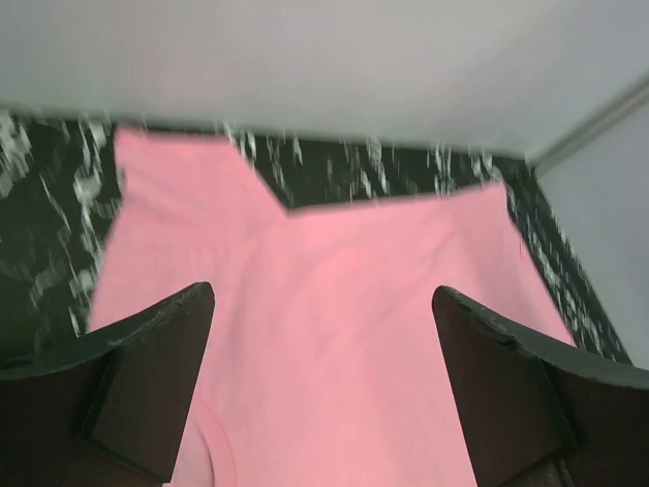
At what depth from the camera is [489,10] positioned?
451 mm

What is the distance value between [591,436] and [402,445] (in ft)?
1.347

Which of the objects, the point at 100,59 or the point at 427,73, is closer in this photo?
the point at 100,59

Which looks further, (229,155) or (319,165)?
(319,165)

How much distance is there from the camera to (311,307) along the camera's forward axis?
459mm

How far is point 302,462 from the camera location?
0.379m

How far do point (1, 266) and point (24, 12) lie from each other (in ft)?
0.706

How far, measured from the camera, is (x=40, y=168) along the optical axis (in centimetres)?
40.6

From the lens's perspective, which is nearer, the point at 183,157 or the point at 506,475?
the point at 506,475

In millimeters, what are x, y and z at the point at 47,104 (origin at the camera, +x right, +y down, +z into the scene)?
(-293, -146, 425)

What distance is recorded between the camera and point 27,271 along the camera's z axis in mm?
359

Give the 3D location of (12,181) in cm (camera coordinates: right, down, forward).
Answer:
(-30.2, -6.0, 38.9)

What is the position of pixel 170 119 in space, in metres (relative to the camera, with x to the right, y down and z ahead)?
(-0.187, -0.150, 0.488)

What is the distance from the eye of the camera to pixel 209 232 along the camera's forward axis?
0.449 m

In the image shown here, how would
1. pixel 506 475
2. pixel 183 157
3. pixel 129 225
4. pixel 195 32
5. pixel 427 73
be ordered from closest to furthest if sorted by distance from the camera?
pixel 506 475 → pixel 195 32 → pixel 129 225 → pixel 183 157 → pixel 427 73

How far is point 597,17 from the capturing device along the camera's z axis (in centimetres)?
50.1

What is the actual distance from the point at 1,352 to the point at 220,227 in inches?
8.76

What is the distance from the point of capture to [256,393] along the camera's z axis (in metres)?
0.391

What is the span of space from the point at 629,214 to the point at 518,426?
0.784m

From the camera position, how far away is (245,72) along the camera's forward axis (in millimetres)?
450

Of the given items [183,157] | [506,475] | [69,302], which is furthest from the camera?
[183,157]

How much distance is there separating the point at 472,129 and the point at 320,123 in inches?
10.93

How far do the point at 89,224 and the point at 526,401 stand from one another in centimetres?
42.4
